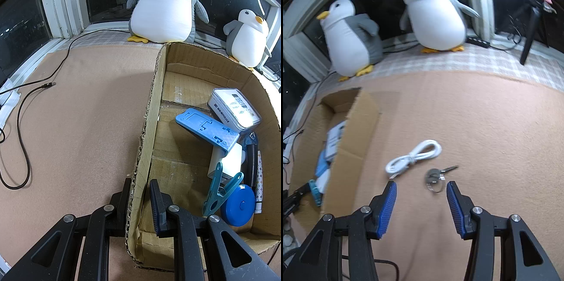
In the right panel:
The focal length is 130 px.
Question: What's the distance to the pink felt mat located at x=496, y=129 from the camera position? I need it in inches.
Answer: About 6.5 inches.

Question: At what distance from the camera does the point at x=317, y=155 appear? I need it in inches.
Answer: About 9.6 inches.

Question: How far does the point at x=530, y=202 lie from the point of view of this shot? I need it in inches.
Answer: About 4.5 inches.

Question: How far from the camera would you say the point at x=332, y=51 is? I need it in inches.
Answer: About 10.4 inches.

